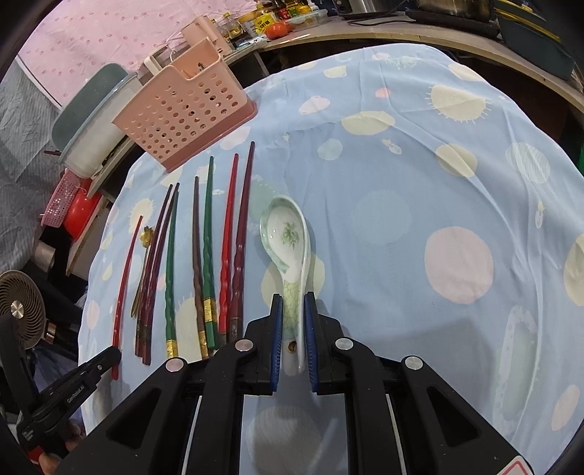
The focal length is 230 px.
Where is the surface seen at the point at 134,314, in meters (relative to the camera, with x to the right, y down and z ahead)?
(-0.181, 0.078, 0.202)

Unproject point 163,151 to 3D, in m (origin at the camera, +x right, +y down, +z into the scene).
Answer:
(-0.210, -0.154, 0.300)

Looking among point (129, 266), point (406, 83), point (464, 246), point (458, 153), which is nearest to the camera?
point (464, 246)

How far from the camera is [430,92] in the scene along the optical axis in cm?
16.9

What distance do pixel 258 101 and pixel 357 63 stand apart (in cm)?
16.8

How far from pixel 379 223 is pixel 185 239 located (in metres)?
0.19

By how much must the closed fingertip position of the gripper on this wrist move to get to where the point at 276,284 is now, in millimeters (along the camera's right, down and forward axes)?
(-13, -11, 22)

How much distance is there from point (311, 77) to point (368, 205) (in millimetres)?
252

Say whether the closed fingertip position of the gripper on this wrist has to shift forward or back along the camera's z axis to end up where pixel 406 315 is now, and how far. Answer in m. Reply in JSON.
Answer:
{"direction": "back", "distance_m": 0.022}

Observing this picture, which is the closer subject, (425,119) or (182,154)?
(425,119)

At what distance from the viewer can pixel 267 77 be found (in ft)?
1.13

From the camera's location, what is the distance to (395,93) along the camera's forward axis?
0.637ft

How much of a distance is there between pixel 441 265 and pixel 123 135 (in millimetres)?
906

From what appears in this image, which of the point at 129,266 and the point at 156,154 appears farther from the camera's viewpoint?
the point at 156,154

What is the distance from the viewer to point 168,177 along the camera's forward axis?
30.9 cm

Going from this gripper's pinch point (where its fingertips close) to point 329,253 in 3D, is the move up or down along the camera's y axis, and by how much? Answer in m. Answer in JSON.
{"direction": "up", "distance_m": 0.032}

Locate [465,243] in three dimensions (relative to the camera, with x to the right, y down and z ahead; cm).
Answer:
(10.4, -0.1, 10.8)

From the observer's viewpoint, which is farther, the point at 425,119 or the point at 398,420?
the point at 425,119

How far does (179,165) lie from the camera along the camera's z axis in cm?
32.5

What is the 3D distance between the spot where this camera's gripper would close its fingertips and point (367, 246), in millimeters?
58

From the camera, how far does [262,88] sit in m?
0.33

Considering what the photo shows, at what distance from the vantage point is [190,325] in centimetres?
16.4

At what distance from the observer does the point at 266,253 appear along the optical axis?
0.548 feet

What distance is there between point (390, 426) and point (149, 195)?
1.292ft

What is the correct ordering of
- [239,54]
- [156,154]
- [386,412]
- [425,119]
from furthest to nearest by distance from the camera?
[239,54] → [156,154] → [425,119] → [386,412]

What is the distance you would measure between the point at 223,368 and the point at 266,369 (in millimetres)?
14

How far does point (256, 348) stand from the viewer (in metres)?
0.07
